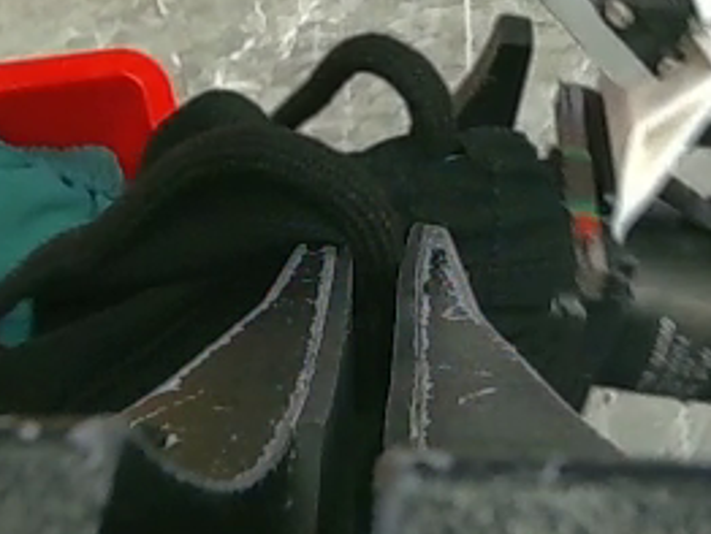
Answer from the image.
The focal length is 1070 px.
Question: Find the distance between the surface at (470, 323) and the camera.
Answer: approx. 10.4 centimeters

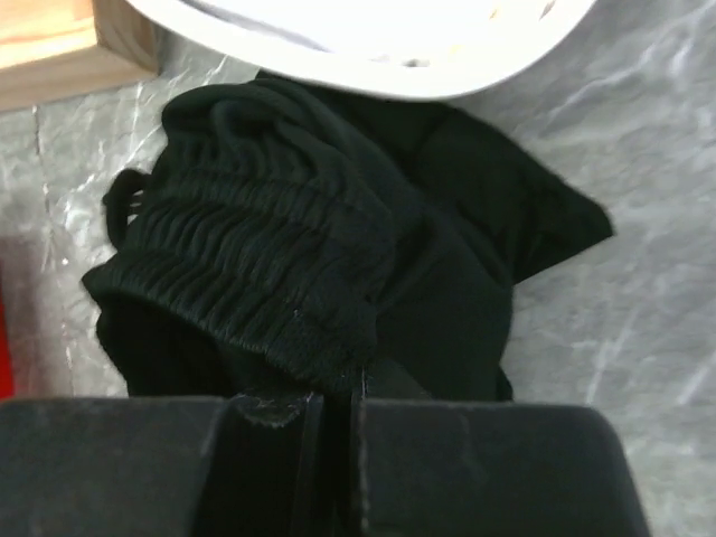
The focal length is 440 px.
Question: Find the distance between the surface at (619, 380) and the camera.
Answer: approx. 24.8 centimeters

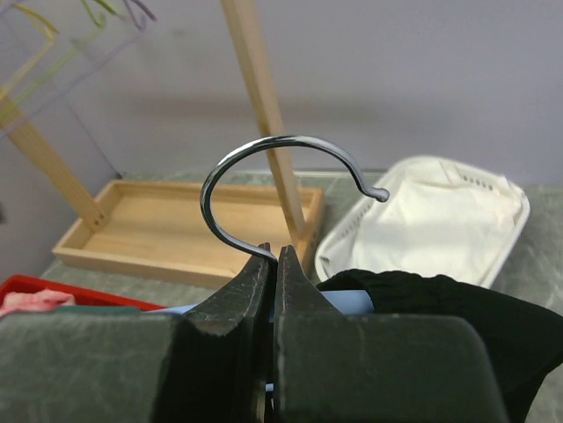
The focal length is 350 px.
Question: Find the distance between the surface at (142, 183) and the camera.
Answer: approx. 87.5 centimeters

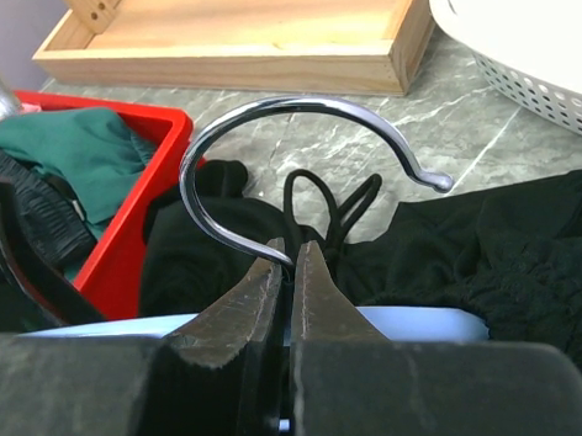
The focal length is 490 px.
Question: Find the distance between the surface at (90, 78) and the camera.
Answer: approx. 67.1 centimeters

